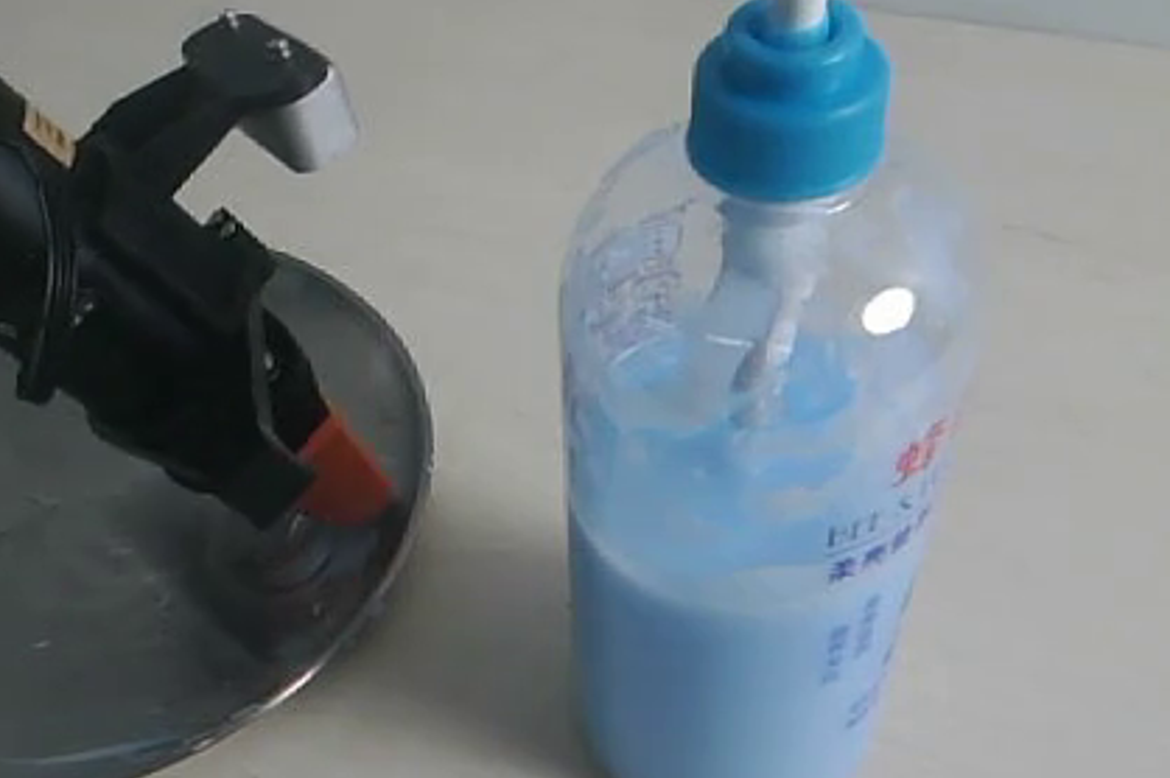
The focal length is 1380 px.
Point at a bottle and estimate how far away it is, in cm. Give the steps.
Position in the image: (768, 510)
Endpoints: (564, 387), (961, 387)
Apparent span = 961 - 564 = 397 px
Real span: about 8.0 cm
Depth = focal length * real span / apparent span = 1380 * 8.0 / 397 = 27.8 cm
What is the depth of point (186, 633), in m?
0.442
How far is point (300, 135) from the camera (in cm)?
37.0
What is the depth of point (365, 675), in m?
0.431
